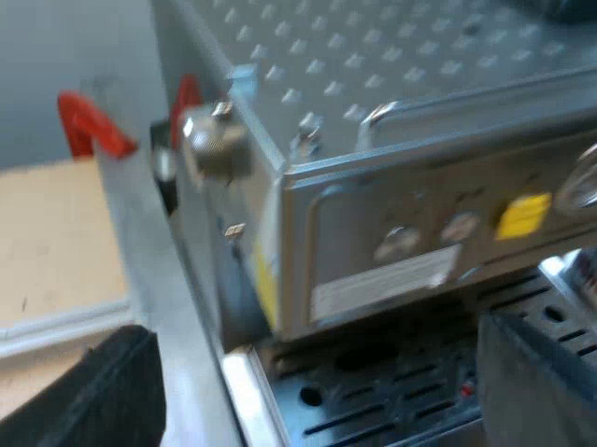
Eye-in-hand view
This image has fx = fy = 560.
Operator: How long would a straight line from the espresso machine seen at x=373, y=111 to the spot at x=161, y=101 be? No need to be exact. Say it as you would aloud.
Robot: five hundred ninety-six millimetres
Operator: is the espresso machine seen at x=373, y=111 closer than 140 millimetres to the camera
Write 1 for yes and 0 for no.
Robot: 0
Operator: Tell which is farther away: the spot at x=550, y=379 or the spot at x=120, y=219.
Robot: the spot at x=120, y=219
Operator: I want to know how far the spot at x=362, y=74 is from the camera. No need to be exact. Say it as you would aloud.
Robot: two hundred thirty-four millimetres
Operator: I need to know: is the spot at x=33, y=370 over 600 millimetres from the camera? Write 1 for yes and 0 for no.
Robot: 0
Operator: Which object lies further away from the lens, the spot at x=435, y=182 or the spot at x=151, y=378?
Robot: the spot at x=435, y=182
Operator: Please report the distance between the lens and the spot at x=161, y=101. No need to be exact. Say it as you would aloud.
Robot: seven hundred fifty-eight millimetres
